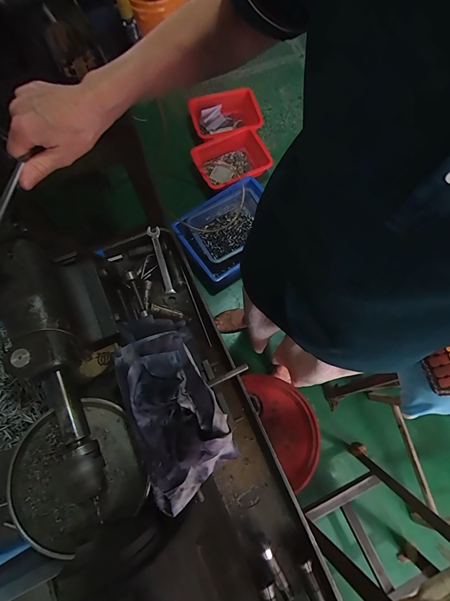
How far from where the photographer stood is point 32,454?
348 mm

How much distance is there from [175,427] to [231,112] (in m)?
1.632

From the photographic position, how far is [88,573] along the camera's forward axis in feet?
0.769

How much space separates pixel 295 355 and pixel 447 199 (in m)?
0.515

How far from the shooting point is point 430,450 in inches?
43.96

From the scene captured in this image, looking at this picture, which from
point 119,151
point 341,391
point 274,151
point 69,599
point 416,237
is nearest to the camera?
point 416,237

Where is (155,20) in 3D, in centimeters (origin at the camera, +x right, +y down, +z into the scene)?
(-27.9, -112.9, 125.7)

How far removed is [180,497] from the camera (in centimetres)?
29.7

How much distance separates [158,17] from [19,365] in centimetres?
156.8

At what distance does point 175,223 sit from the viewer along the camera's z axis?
4.137ft

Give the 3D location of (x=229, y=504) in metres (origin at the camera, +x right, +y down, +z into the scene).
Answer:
(0.008, 0.319, 0.487)

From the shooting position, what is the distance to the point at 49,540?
32.5 centimetres

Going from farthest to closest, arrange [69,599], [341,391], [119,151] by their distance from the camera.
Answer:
[341,391], [119,151], [69,599]

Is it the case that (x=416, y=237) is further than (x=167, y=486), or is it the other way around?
(x=167, y=486)

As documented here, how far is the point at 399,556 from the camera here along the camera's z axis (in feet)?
3.405

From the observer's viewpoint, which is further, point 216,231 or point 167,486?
point 216,231

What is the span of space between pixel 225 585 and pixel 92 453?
223 millimetres

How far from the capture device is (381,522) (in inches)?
43.07

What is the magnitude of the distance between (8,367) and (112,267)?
0.328 metres

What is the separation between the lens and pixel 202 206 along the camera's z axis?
1.272 meters

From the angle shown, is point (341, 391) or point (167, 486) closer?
point (167, 486)

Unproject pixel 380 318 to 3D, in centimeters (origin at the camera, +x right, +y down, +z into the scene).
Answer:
(14.7, 1.7, 29.4)

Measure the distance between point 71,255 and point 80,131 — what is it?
7.71 inches
